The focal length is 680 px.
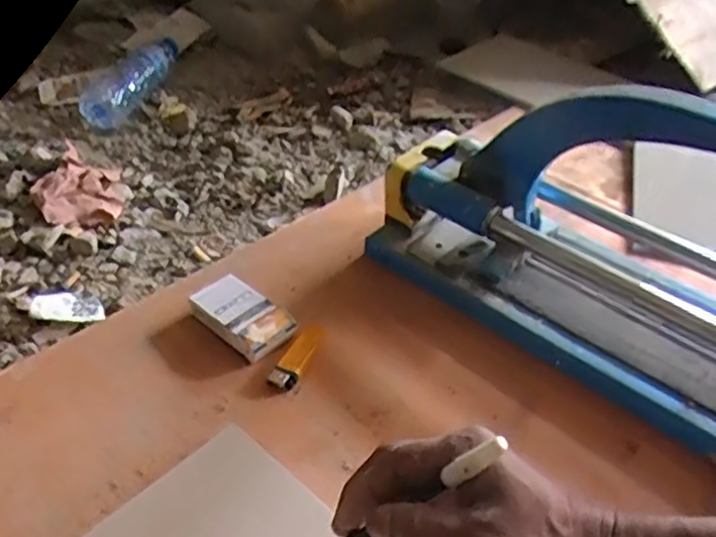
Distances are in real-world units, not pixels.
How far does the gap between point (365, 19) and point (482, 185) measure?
622 millimetres

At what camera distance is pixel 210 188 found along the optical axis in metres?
0.864

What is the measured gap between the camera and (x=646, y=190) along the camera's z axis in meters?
0.900

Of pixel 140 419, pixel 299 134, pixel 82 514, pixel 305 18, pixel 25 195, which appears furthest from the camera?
pixel 305 18

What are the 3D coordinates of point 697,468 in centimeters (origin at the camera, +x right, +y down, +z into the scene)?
(26.4, 15.6, 52.8)

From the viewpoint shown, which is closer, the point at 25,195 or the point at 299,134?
the point at 25,195

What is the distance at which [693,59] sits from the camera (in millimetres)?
1017

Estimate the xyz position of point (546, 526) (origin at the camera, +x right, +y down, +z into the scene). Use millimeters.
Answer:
(91, 124, 327)

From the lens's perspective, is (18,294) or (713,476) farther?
(18,294)

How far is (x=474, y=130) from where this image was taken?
36.60 inches

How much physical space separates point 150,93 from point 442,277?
599 mm

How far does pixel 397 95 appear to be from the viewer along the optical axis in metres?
1.053

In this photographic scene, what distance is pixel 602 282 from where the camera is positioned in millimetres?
604

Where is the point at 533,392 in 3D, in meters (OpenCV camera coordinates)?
(0.152, 0.107, 0.589)

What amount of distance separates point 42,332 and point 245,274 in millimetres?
204

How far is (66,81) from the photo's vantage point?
40.35 inches

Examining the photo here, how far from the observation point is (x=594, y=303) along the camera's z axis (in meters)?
0.632

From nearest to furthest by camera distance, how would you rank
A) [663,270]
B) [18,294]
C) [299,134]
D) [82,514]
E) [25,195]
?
[82,514], [663,270], [18,294], [25,195], [299,134]

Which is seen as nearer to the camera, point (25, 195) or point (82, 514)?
point (82, 514)

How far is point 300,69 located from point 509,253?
0.596 meters

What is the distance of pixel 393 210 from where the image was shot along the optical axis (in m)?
0.705

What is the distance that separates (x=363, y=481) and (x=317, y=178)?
553mm

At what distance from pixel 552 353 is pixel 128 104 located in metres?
0.709
